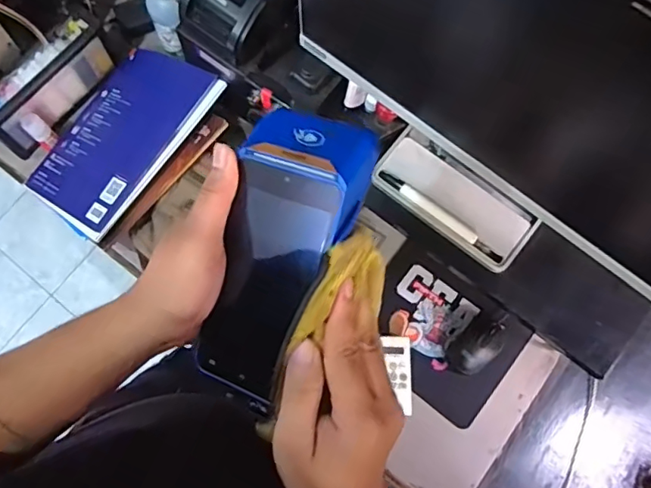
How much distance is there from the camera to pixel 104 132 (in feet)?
2.704

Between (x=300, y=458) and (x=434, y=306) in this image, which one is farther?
(x=434, y=306)

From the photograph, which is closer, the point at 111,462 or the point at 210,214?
the point at 210,214

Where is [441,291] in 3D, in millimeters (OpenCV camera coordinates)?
(179, 74, 843)

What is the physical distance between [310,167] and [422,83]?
598mm

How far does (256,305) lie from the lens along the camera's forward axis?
0.382 meters

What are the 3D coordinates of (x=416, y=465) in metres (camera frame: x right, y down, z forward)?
(0.130, 0.321, 0.778)

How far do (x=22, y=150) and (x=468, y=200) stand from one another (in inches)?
27.51

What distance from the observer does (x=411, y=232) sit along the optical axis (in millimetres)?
854

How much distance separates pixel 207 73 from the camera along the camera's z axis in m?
0.799

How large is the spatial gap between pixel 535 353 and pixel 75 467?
66.5cm

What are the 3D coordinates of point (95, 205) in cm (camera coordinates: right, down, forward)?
(-34.0, -5.7, 75.6)

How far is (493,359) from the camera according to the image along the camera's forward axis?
0.803 m

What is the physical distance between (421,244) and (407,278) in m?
0.059

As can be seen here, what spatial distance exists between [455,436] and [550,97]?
20.45 inches

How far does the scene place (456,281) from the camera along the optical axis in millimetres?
838

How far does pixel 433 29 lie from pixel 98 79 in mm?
558

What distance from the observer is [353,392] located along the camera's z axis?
32.7cm

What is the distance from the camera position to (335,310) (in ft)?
1.066

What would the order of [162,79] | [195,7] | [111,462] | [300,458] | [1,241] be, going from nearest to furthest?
[300,458]
[111,462]
[195,7]
[162,79]
[1,241]

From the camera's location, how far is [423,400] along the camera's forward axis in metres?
0.791

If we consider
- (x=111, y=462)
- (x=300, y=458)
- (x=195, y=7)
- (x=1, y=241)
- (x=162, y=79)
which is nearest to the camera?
(x=300, y=458)
